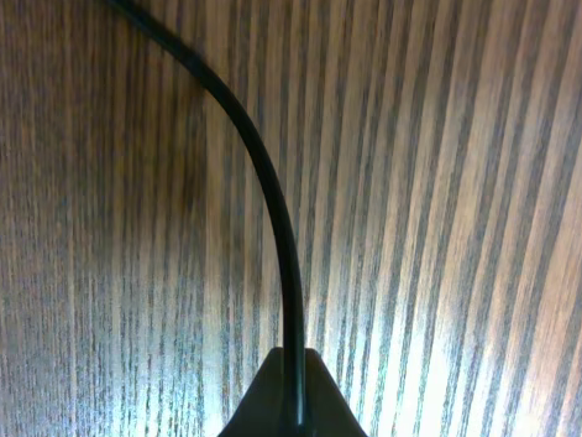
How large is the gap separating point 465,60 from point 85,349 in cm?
12.2

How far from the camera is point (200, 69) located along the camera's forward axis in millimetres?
89

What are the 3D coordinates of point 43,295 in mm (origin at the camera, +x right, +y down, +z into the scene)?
(-60, 19, 97)

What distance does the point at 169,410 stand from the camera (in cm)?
11.2

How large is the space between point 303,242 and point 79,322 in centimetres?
6.0

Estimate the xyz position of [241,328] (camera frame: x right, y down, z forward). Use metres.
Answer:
(-0.013, 0.030, 0.109)

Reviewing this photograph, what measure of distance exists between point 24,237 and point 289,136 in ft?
0.22

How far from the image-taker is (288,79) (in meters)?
0.09

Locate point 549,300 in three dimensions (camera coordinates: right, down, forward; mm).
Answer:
(84, 26, 128)

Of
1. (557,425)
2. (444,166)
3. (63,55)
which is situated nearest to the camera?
(63,55)

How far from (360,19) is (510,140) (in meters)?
0.05

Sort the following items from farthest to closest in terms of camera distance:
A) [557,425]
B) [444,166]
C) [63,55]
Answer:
1. [557,425]
2. [444,166]
3. [63,55]

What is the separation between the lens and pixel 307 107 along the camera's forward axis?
97 mm

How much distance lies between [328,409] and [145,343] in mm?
60

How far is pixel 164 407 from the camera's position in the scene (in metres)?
0.11

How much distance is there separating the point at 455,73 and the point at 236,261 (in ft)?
0.24

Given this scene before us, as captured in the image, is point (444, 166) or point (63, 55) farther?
point (444, 166)

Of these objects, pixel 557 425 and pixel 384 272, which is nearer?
pixel 384 272

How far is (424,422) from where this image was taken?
13.1 centimetres

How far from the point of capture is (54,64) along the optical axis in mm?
84

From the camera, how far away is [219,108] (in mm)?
93

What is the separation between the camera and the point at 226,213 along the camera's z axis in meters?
0.10

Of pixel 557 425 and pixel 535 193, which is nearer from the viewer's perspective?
pixel 535 193
